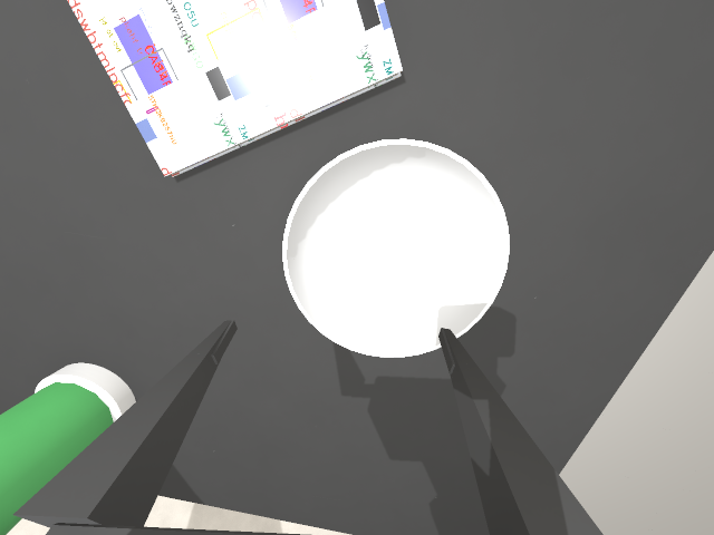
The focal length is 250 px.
**distance from camera to the bowl located at x=395, y=247? Tell me briefly.**
About 21.1 cm from the camera.

**what is distance between the book located at x=234, y=66 and the bowl located at x=395, y=247
Tell me briefly.**
Around 17.2 cm, point to point.

**How much more distant than the point at x=408, y=52 is the point at x=18, y=308? Tell me briefly.**
The point at x=18, y=308 sits 7.3 cm further back.

